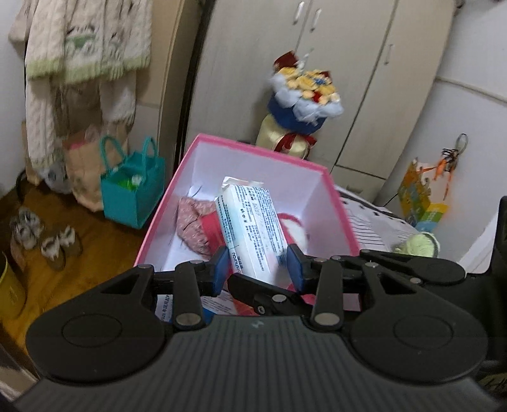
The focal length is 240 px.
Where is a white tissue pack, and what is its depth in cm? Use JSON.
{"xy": [252, 228], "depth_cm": 15.8}
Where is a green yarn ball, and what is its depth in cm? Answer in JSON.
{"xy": [418, 244], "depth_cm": 36.2}
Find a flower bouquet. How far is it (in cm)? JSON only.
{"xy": [304, 92], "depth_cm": 65.8}
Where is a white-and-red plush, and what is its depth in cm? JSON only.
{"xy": [293, 227], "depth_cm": 28.6}
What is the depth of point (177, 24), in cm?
79.6
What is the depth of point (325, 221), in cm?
32.1
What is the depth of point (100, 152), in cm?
80.5
